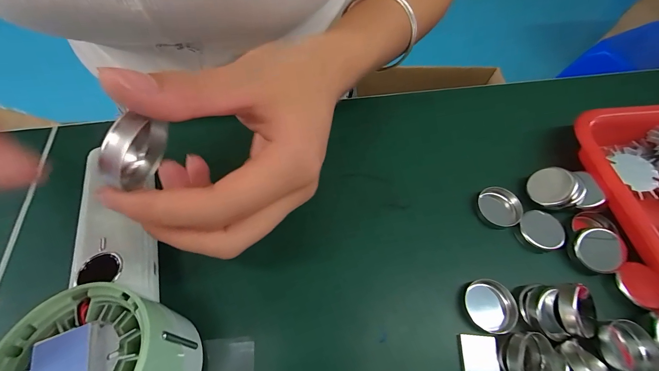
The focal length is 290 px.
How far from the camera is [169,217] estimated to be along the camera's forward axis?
0.366 feet

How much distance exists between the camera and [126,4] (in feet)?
0.452

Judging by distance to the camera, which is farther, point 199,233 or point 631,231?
point 631,231

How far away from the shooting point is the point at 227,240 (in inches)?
4.97

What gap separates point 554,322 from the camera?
176 mm

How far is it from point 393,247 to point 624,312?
18.7 centimetres

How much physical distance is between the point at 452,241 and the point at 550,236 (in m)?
0.079

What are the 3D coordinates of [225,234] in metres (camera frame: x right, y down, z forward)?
(-0.045, 0.021, 0.125)

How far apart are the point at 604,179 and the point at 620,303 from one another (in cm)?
8.3

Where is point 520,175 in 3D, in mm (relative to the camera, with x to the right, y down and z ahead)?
(155, -8, 235)

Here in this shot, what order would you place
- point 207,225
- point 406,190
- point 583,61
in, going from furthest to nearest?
1. point 583,61
2. point 406,190
3. point 207,225

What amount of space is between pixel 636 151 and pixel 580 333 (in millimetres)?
165

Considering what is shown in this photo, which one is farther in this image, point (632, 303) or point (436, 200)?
point (436, 200)

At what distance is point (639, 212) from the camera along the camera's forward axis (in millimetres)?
188

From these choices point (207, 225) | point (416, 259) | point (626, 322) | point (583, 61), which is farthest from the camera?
point (583, 61)

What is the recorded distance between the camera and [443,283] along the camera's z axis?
27.6 centimetres

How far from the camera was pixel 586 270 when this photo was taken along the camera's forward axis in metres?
0.194

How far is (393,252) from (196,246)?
249mm

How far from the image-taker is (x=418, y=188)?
14.15 inches

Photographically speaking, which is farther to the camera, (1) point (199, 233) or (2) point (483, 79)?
(2) point (483, 79)

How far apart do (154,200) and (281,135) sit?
0.055 meters

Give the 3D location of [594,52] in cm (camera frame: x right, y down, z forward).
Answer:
(68.8, -34.5, 75.4)

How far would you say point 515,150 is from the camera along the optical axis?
10.00 inches
